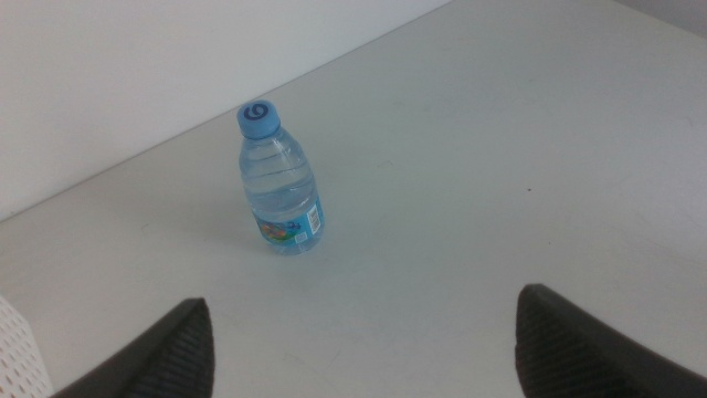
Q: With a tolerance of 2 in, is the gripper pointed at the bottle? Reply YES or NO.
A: NO
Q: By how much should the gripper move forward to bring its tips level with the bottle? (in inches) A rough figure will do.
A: 12 in
